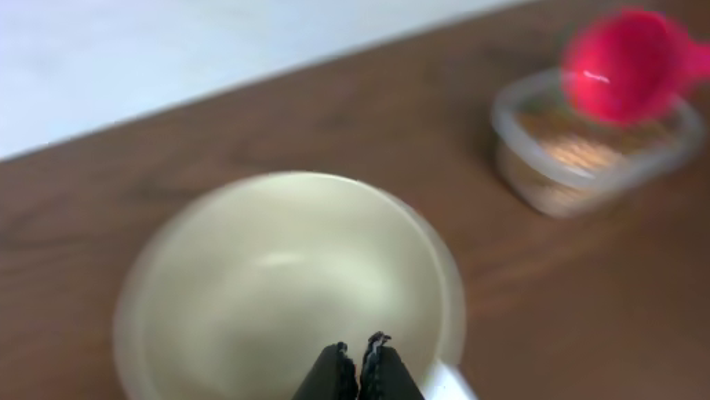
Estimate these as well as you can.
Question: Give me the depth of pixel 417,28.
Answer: Pixel 417,28 sits about 23.0 inches away.

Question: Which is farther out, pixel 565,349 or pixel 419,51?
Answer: I'd go with pixel 419,51.

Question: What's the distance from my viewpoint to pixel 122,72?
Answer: Estimated at 17.1 inches.

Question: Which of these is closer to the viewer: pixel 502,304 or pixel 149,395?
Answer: Pretty sure it's pixel 149,395.

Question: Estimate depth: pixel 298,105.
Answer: Pixel 298,105 sits about 19.2 inches away.

